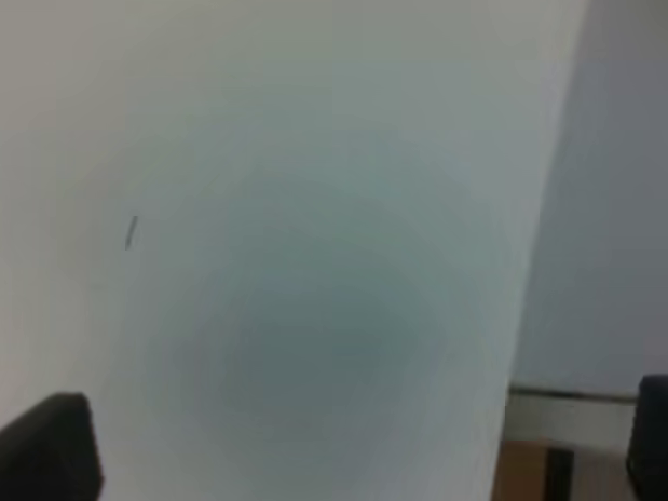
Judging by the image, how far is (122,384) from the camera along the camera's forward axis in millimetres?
368

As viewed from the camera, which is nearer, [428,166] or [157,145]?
[157,145]

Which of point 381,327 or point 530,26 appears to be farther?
point 530,26

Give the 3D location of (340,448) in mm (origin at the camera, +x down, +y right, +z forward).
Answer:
(124, 4, 413)

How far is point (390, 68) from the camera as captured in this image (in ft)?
1.494

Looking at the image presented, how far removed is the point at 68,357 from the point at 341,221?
182 mm

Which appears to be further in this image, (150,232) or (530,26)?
(530,26)

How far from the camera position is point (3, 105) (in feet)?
1.182

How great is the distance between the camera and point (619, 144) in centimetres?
51.8

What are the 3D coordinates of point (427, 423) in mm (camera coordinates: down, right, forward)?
(115, 62, 439)

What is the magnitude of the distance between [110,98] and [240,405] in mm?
194

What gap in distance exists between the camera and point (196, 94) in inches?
15.82

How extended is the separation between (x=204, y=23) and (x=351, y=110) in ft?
0.353

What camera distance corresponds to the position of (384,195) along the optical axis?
0.444 metres

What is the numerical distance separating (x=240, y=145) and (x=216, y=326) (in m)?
0.113

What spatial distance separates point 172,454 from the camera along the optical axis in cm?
37.4

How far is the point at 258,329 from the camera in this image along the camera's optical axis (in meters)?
0.401

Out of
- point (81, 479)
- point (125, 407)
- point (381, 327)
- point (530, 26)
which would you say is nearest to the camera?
point (81, 479)

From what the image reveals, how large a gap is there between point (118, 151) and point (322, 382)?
185 millimetres

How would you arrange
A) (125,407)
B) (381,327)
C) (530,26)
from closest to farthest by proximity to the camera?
(125,407), (381,327), (530,26)

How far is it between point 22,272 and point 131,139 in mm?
95

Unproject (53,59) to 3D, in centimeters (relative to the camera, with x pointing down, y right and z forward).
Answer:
(-10.7, -15.7, 37.2)

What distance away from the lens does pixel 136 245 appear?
379 millimetres
